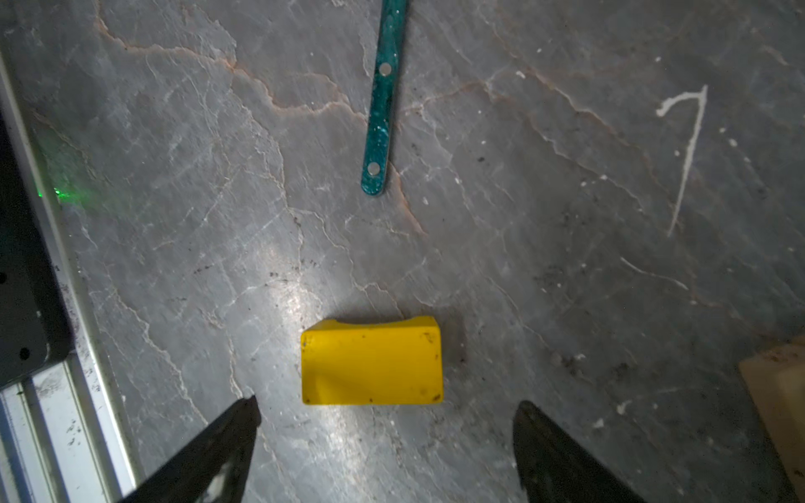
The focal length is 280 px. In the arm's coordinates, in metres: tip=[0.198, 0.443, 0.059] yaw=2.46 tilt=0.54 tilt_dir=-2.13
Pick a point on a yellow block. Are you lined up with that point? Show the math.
Yellow block: at (371, 366)
Going straight down, the gripper lands at: (386, 385)
Error right in the image ≈ -0.006 m
Error up in the image ≈ 0.008 m
Image right, in the arm's axes = (cos(yaw), sin(yaw)) = (cos(2.46), sin(2.46)) = (-0.777, 0.630)
Image up, in the arm's axes = (-sin(yaw), cos(yaw)) = (-0.630, -0.777)
Move = error right × image right + error up × image up = -0.006 × (-0.777, 0.630) + 0.008 × (-0.630, -0.777) = (0.000, -0.010) m
Target = tip + move = (0.198, 0.443) + (0.000, -0.010) = (0.198, 0.433) m
Length of the move = √(0.000² + (-0.010)²) = 0.010 m
Lined up (within 0.02 m)? 0.010 < 0.02, so yes
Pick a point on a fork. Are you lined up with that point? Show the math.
Fork: at (380, 109)
Going straight down, the gripper lands at: (386, 385)
Error right in the image ≈ -0.004 m
Error up in the image ≈ 0.119 m
Image right, in the arm's axes = (cos(yaw), sin(yaw)) = (cos(2.46), sin(2.46)) = (-0.777, 0.630)
Image up, in the arm's axes = (-sin(yaw), cos(yaw)) = (-0.630, -0.777)
Move = error right × image right + error up × image up = -0.004 × (-0.777, 0.630) + 0.119 × (-0.630, -0.777) = (-0.072, -0.095) m
Target = tip + move = (0.198, 0.443) + (-0.072, -0.095) = (0.126, 0.348) m
Length of the move = √((-0.072)² + (-0.095)²) = 0.119 m
Lined up (within 0.02 m)? 0.119 ≥ 0.02, so no
